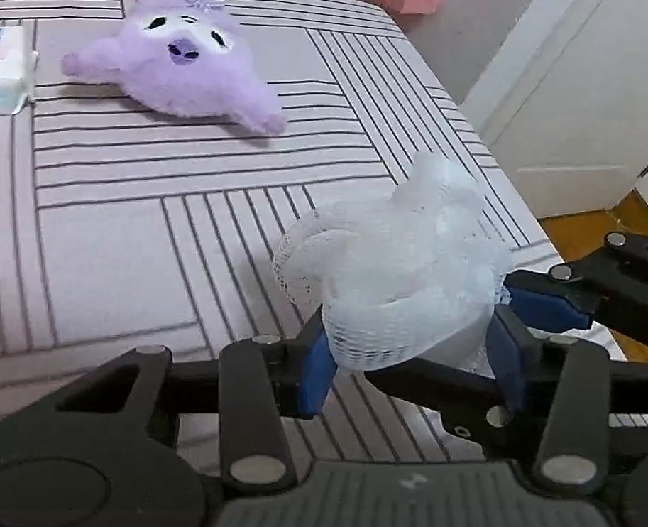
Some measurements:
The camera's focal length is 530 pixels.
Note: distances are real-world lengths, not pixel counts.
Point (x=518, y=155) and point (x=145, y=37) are ninety-four centimetres apart.
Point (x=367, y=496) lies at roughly six centimetres from the camera.
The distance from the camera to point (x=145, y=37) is twenty-one centimetres.
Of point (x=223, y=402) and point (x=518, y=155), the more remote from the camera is point (x=518, y=155).
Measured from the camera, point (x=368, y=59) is thirty-four centimetres away.
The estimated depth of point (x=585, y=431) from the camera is seven centimetres.
